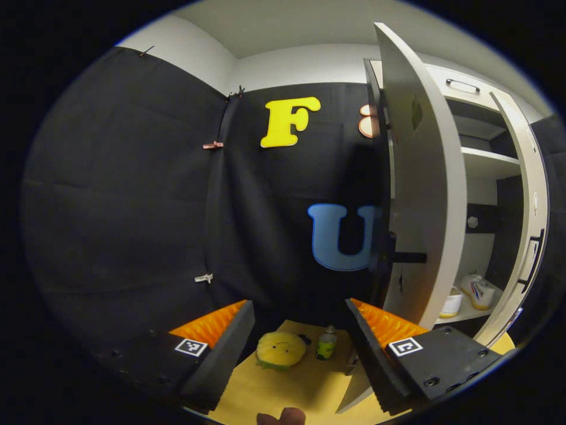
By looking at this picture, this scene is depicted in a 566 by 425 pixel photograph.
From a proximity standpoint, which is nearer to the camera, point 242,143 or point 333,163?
point 333,163

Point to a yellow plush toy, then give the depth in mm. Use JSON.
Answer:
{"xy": [280, 349], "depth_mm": 461}

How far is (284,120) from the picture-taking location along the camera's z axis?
2.719 feet

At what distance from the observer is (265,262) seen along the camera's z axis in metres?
0.83

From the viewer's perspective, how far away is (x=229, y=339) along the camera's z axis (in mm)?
84

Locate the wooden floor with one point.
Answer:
(299, 389)

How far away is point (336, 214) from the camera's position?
76.0cm

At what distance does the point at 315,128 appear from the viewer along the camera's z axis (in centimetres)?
79.3

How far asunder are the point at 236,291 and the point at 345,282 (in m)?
0.52

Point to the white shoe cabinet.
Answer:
(490, 162)

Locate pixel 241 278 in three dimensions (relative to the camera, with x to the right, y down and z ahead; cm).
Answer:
(-20.4, 35.5, 83.8)

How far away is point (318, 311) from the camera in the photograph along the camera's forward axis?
775 mm

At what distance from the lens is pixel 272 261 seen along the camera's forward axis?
830mm

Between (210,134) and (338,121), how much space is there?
62.3 cm

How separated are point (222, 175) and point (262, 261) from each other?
0.49m

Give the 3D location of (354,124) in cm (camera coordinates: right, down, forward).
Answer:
(31.8, -45.8, 73.2)

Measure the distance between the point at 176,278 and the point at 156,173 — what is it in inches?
18.56

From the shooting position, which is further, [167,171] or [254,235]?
[254,235]

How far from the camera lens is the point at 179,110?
63.0 centimetres

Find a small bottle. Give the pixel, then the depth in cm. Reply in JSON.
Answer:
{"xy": [326, 342], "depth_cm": 45.0}
